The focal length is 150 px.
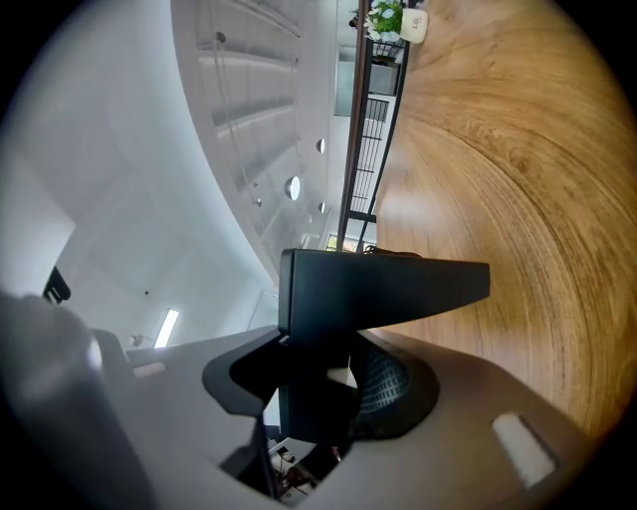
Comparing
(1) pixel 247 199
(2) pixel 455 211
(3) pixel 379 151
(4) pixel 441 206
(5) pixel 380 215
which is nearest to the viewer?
(2) pixel 455 211

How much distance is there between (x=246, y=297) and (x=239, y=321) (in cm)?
51.4

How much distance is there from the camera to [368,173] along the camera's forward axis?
6.10m

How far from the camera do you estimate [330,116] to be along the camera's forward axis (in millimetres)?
4531

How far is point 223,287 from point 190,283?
29.13 inches

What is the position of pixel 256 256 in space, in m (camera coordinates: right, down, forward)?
(-1.022, 0.053, 2.260)

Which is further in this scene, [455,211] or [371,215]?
[371,215]

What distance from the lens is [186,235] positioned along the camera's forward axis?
2186mm

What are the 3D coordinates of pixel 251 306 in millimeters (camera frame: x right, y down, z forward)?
(-1431, 1093, 2829)

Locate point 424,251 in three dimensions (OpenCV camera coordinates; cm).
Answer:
(21.4, -0.3, 27.5)

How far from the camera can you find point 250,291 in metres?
3.00

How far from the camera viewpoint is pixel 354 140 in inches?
29.82

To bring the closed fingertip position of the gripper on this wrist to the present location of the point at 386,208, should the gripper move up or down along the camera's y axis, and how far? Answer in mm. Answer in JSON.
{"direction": "up", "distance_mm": 251}

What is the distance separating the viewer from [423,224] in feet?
0.96

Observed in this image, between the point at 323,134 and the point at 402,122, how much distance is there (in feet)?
21.16

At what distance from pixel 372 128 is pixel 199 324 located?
26.163ft

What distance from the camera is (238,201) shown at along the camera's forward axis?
1566 mm

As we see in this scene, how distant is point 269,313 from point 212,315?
1.27 m

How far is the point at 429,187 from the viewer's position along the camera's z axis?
27.3 centimetres

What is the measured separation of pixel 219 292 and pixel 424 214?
3712mm

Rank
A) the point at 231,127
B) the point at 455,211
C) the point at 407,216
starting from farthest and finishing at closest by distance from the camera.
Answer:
the point at 231,127
the point at 407,216
the point at 455,211

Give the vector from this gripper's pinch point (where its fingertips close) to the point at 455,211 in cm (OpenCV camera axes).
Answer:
(22.2, -11.9, 8.2)

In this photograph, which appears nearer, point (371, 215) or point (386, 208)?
point (386, 208)

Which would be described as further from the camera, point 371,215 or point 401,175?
point 371,215

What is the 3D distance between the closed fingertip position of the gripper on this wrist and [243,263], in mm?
3015

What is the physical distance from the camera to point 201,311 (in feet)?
8.27

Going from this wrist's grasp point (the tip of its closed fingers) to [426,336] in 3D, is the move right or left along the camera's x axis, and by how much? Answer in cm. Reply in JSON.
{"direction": "right", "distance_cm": 18.9}
